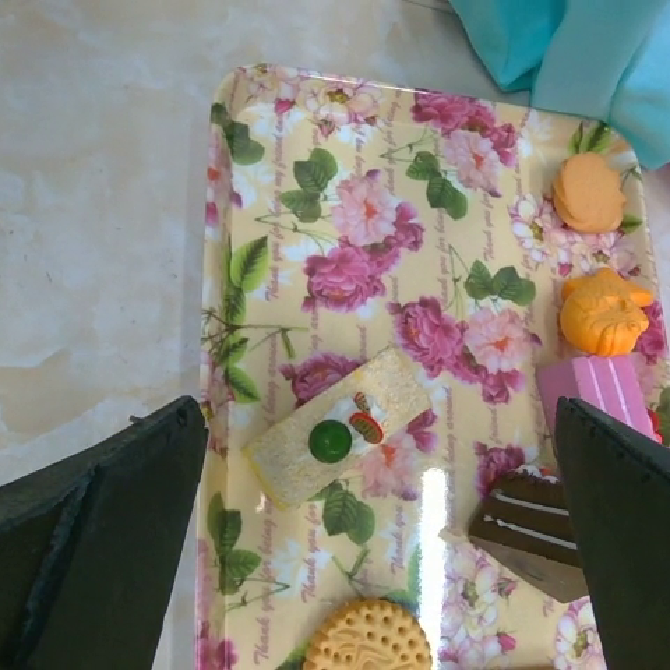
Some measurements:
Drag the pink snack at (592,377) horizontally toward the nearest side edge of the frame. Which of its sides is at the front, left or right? right
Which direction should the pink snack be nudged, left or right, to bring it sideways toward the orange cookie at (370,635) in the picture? left
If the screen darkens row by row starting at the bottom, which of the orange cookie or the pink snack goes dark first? the orange cookie
